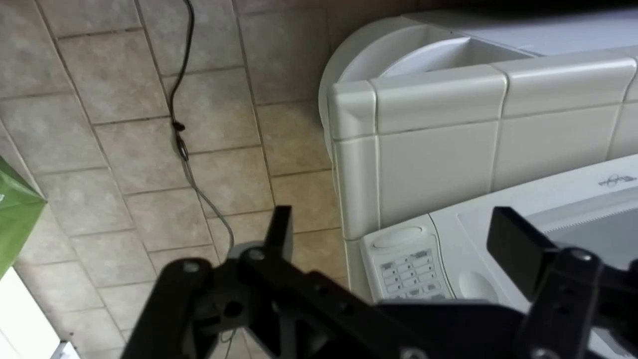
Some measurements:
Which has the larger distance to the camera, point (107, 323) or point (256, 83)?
point (107, 323)

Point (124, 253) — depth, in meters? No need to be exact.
1.7

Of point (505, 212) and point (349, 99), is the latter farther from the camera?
Yes

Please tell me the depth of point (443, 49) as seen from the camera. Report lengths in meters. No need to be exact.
0.7

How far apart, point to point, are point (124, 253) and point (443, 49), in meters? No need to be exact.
1.6

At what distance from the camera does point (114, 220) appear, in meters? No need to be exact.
1.6

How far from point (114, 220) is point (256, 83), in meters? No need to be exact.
0.9

